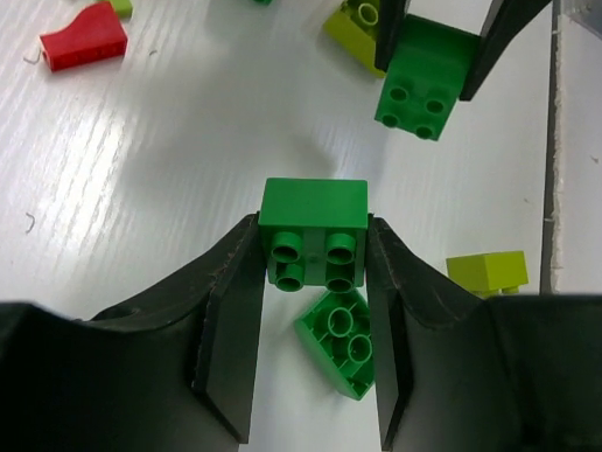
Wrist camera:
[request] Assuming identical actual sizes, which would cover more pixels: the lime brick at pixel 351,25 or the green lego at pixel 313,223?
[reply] the green lego
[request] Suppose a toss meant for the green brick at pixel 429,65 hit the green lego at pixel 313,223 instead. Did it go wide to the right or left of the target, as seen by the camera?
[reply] left
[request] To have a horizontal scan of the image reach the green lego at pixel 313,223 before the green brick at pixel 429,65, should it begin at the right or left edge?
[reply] left
